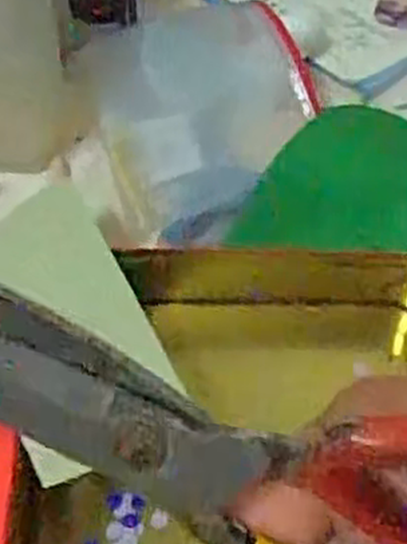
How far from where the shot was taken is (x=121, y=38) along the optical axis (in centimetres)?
69.4

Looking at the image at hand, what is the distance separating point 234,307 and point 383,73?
0.264m

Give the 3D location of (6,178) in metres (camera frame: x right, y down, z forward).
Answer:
(-0.143, -0.068, 0.667)

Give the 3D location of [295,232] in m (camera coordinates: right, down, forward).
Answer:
(0.063, -0.027, 0.635)

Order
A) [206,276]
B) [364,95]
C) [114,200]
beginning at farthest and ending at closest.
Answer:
[364,95] → [114,200] → [206,276]

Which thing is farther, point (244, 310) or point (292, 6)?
point (292, 6)

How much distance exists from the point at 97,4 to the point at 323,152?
0.220 metres

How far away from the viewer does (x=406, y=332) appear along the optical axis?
0.599 metres

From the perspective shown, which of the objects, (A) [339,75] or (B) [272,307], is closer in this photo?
(B) [272,307]

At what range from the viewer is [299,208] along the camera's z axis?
0.633 meters

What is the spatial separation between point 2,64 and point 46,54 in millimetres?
38

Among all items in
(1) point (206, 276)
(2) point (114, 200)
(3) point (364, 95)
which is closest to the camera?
(1) point (206, 276)

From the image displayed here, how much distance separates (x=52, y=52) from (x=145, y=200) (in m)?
0.151

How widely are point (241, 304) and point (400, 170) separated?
0.530 ft

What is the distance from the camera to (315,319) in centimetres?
59.8

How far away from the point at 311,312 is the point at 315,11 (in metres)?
0.305

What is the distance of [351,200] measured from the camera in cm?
64.2

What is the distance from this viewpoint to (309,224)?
0.638 m

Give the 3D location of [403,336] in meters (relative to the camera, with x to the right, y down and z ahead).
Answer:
(0.130, 0.042, 0.601)

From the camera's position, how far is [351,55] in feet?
2.461

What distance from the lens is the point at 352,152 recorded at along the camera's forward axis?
64.2 centimetres

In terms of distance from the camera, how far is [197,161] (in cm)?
64.2

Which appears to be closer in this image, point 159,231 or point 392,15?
point 159,231
